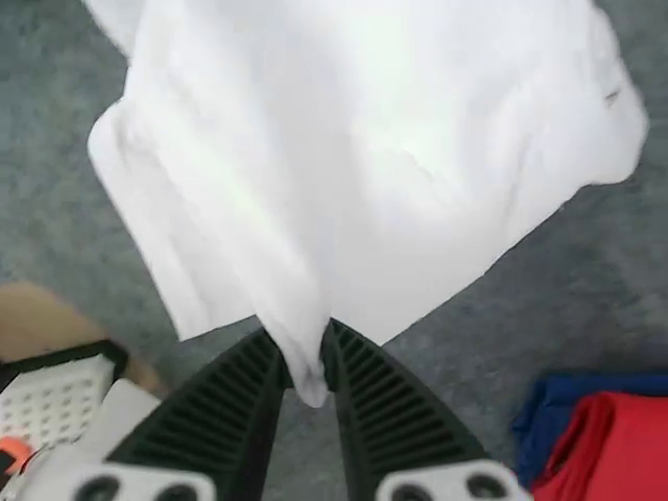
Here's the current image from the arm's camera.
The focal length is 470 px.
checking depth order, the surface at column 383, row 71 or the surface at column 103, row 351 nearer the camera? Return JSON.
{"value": "surface at column 383, row 71"}
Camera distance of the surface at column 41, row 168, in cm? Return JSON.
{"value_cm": 20.9}
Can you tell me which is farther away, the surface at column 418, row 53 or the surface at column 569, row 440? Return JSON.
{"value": "surface at column 569, row 440"}
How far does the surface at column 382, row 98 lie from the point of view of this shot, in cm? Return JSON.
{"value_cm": 19.2}
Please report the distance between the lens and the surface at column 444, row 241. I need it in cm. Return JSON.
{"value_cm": 21.0}
